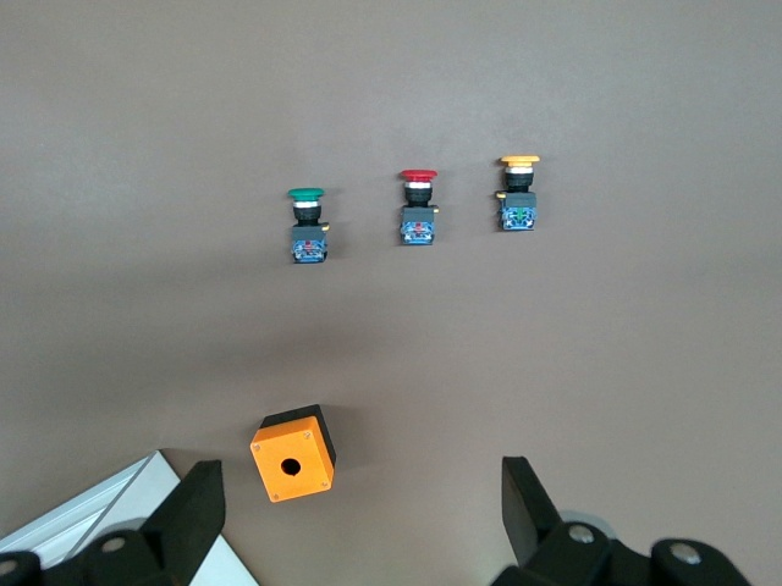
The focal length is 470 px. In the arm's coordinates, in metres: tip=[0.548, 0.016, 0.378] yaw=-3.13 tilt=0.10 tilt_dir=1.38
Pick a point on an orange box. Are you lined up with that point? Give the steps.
Orange box: at (291, 446)
Where the gripper would land: (387, 275)
Error right in the image: about -0.106 m
Error up in the image: about -0.178 m
Image right, in the arm's axes = (cos(yaw), sin(yaw)) = (cos(-3.13), sin(-3.13)) = (-1.000, -0.012)
Image up, in the arm's axes = (-sin(yaw), cos(yaw)) = (0.012, -1.000)
Move = error right * image right + error up * image up = -0.106 * (-1.000, -0.012) + (-0.178) * (0.012, -1.000) = (0.104, 0.179) m
Goal = tip + move = (0.548, 0.016) + (0.104, 0.179) = (0.652, 0.195) m
Distance to move = sqrt(0.104^2 + 0.179^2) = 0.207 m
Lined up (within 0.02 m)? 0.207 >= 0.02, so no
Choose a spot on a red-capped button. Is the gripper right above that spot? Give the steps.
Red-capped button: at (417, 176)
Where the gripper would land: (387, 275)
Error right in the image: about 0.032 m
Error up in the image: about 0.109 m
Image right, in the arm's axes = (cos(yaw), sin(yaw)) = (cos(-3.13), sin(-3.13)) = (-1.000, -0.012)
Image up, in the arm's axes = (-sin(yaw), cos(yaw)) = (0.012, -1.000)
Move = error right * image right + error up * image up = 0.032 * (-1.000, -0.012) + 0.109 * (0.012, -1.000) = (-0.031, -0.109) m
Goal = tip + move = (0.548, 0.016) + (-0.031, -0.109) = (0.517, -0.093) m
Distance to move = sqrt((-0.031)^2 + (-0.109)^2) = 0.113 m
Lined up (within 0.02 m)? 0.113 >= 0.02, so no
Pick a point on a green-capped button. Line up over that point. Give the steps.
Green-capped button: at (306, 194)
Where the gripper would land: (387, 275)
Error right in the image: about -0.083 m
Error up in the image: about 0.091 m
Image right, in the arm's axes = (cos(yaw), sin(yaw)) = (cos(-3.13), sin(-3.13)) = (-1.000, -0.012)
Image up, in the arm's axes = (-sin(yaw), cos(yaw)) = (0.012, -1.000)
Move = error right * image right + error up * image up = -0.083 * (-1.000, -0.012) + 0.091 * (0.012, -1.000) = (0.084, -0.090) m
Goal = tip + move = (0.548, 0.016) + (0.084, -0.090) = (0.632, -0.074) m
Distance to move = sqrt(0.084^2 + (-0.090)^2) = 0.123 m
Already lined up (within 0.02 m)? 0.123 >= 0.02, so no
